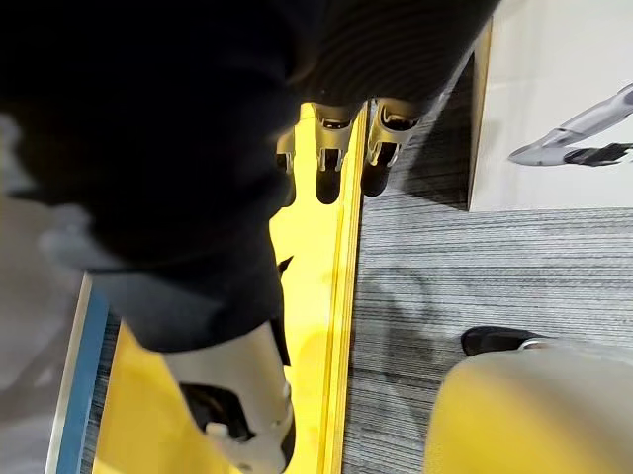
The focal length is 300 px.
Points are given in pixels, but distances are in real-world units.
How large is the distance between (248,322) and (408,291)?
531mm

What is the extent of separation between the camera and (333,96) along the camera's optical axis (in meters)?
0.072

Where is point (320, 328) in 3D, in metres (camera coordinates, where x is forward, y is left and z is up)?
(0.398, -0.019, -0.106)

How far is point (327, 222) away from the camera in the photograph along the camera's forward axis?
16.86 inches

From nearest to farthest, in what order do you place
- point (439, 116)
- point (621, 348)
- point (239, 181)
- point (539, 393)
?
point (239, 181) < point (539, 393) < point (621, 348) < point (439, 116)

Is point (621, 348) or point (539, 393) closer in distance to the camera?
point (539, 393)

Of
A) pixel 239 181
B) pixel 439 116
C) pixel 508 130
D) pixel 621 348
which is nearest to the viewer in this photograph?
pixel 239 181

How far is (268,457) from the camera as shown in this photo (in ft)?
0.272

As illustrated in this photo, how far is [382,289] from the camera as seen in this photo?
575 mm

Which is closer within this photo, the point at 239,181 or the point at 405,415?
the point at 239,181

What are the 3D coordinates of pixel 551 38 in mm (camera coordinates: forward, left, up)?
(196, -164, 142)

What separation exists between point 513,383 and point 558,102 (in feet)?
0.791

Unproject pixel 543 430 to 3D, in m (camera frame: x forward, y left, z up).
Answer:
(0.134, -0.108, -0.082)

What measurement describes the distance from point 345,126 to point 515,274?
494 millimetres

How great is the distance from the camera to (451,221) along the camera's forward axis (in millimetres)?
539

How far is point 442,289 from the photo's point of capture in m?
0.529

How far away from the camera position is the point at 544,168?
360mm

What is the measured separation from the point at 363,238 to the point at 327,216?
201 mm

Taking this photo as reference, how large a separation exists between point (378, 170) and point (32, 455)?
0.961 metres

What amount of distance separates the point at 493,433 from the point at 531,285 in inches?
16.69

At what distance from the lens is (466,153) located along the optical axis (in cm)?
54.3

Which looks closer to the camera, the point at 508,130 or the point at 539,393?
the point at 539,393

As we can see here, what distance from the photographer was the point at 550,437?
13.0 cm
